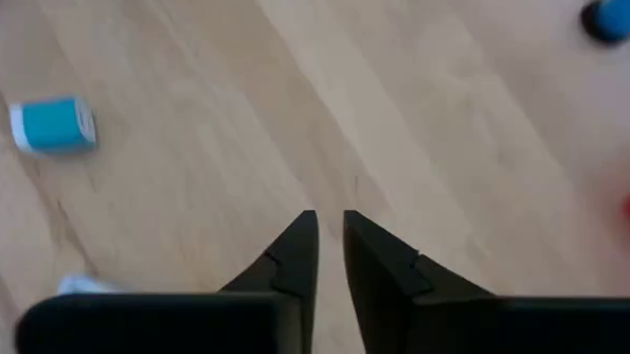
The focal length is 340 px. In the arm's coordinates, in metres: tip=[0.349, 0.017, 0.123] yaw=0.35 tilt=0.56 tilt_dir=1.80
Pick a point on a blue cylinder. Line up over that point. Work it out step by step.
Blue cylinder: pixel (52, 123)
Going straight down, the gripper lands at: (297, 228)
Offset right in the picture: about -0.147 m
Offset up in the picture: about 0.059 m
Picture right, in the arm's axes = (cos(yaw), sin(yaw)) = (cos(0.35), sin(0.35)) = (0.939, 0.343)
Picture up, in the arm's axes = (-sin(yaw), cos(yaw)) = (-0.343, 0.939)
Move = offset right * picture right + offset up * picture up = -0.147 * (0.939, 0.343) + 0.059 * (-0.343, 0.939) = (-0.158, 0.005) m
Target = tip + move = (0.349, 0.017) + (-0.158, 0.005) = (0.191, 0.022) m
Distance to move = sqrt((-0.158)^2 + 0.005^2) = 0.158 m
Lined up before moving (within 0.02 m)? 0.158 >= 0.02, so no
